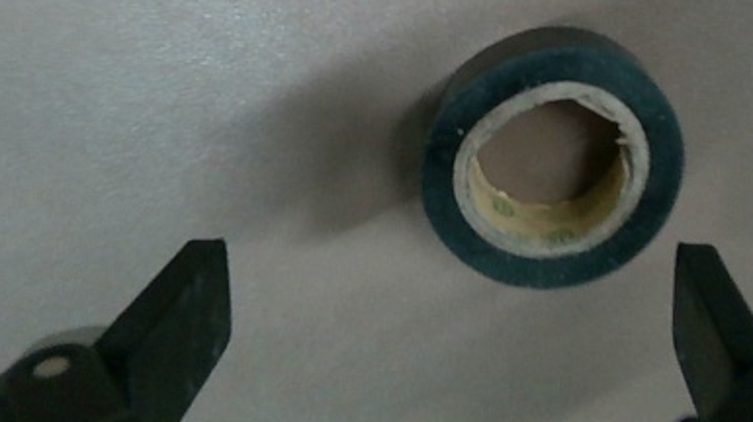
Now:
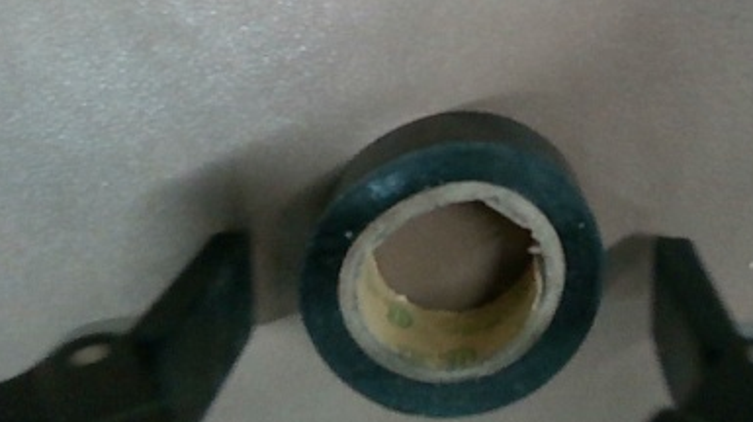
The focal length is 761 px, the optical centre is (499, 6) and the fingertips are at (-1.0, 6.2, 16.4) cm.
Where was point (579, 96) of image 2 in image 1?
[655, 8]
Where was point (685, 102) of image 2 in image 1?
[750, 11]
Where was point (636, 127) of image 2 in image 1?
[707, 35]
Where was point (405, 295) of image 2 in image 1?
[506, 190]
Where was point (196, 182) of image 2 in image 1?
[322, 97]
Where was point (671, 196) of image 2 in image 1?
[740, 95]
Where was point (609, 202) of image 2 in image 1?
[685, 98]
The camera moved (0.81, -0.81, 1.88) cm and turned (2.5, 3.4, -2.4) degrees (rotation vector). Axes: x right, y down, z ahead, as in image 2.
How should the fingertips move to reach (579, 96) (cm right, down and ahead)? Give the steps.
Match in image 1: (655, 8)
Lens distortion: small
With the camera's turn undone = (655, 8) rotated by (-2.5, -3.4, 2.4) degrees = (608, 47)
Shift in y = 47 - 96 = -49 px
Pixels from centre = 47 - 6 = 41 px
Depth = (focal length * move down - pixels from centre * move ahead) / shift = (761 * (-0.81) - 41 * 1.88) / (-49) = (-616.41 - 77.08) / (-49) = -693.49 / (-49) = 14.2 cm
Right of the camera = (x - centre x) * depth / focal length = (579 - 499) * 14.2 / 761 = 1.5 cm
Down from the camera = (y - centre y) * depth / focal length = (96 - 6) * 14.2 / 761 = 1.7 cm
Offset = (right, down, depth) - fingertips = (1.5, 1.7, 14.2) - (-1.0, 6.2, 16.4) = (2.5, -4.5, -2.2) cm
Between the fingers? no
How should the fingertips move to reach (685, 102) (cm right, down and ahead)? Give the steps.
Match in image 1: (750, 11)
Lens distortion: small
With the camera's turn undone = (750, 11) rotated by (-2.5, -3.4, 2.4) degrees = (700, 53)
Shift in y = 53 - 102 = -49 px
Pixels from centre = 53 - 6 = 47 px
Depth = (focal length * move down - pixels from centre * move ahead) / shift = (761 * (-0.81) - 47 * 1.88) / (-49) = (-616.41 - 88.36) / (-49) = -704.77 / (-49) = 14.4 cm
Right of the camera = (x - centre x) * depth / focal length = (685 - 499) * 14.4 / 761 = 3.5 cm
Down from the camera = (y - centre y) * depth / focal length = (102 - 6) * 14.4 / 761 = 1.8 cm
Offset = (right, down, depth) - fingertips = (3.5, 1.8, 14.4) - (-1.0, 6.2, 16.4) = (4.5, -4.4, -2.0) cm
Between the fingers? no
